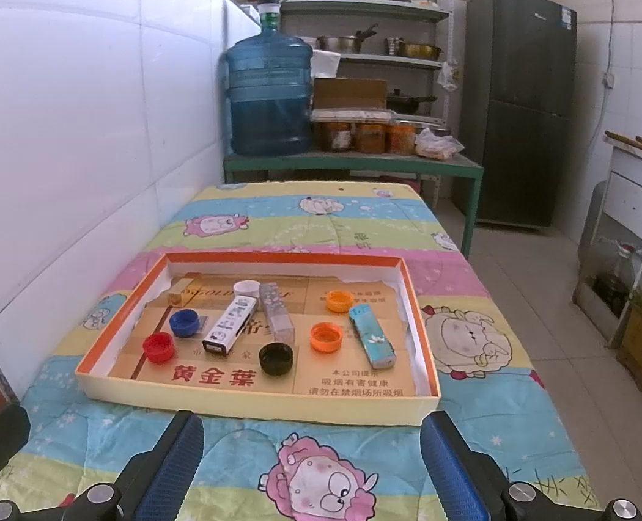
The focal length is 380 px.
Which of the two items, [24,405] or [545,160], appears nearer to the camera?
[24,405]

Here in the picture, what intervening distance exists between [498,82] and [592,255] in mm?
1053

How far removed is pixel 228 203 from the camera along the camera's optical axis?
2.429 ft

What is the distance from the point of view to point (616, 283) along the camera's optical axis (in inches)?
46.87

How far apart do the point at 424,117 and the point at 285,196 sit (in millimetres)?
1542

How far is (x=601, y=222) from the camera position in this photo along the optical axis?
1.218 meters

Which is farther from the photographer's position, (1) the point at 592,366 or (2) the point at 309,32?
(2) the point at 309,32

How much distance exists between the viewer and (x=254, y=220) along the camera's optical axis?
645mm

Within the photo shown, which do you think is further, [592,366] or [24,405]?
[592,366]

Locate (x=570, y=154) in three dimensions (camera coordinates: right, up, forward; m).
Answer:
(1.570, 0.739, 1.961)

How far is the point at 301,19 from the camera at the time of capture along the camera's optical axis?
81.11 inches

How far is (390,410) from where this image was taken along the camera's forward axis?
25.5 centimetres

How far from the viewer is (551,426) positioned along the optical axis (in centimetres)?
25.5

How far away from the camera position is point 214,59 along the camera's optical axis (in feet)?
3.122

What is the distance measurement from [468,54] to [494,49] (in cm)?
25.4

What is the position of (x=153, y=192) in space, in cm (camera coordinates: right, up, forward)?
(-29.8, 13.1, 62.7)

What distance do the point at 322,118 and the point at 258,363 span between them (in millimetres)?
986
